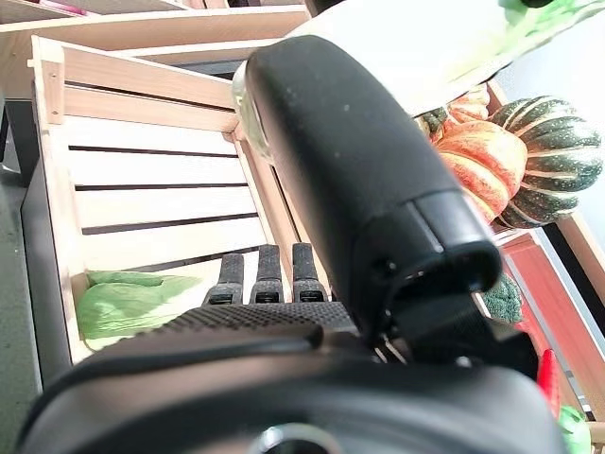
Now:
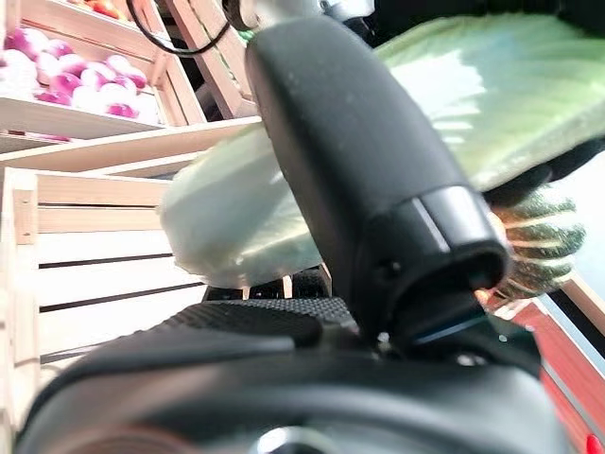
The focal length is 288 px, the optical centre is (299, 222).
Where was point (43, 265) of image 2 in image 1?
[74, 147]
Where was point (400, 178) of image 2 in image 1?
moved
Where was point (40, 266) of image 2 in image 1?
[70, 147]
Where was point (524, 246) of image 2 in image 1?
[540, 176]
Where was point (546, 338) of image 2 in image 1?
[538, 265]
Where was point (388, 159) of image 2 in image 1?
moved
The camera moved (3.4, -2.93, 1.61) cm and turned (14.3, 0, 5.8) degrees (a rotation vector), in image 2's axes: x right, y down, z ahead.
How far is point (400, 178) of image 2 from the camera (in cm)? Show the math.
Same point in image 1: it moved, so can't triangulate
Estimated depth ≈ 5.7 cm
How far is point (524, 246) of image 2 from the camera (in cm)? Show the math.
Same point in image 1: (540, 176)
Lens distortion: small
Without the rotation = (540, 176) rotated by (-14.3, 0, -5.8) degrees = (533, 225)
Shift in y = 225 - 246 = -21 px
Pixels from centre = 225 - 222 = 3 px
Depth = (focal length · move down - pixels from centre · move ahead) / shift = (288 · (-2.93) - 3 · 1.61) / (-21) = (-843.84 - 4.83) / (-21) = -848.67 / (-21) = 40.4 cm
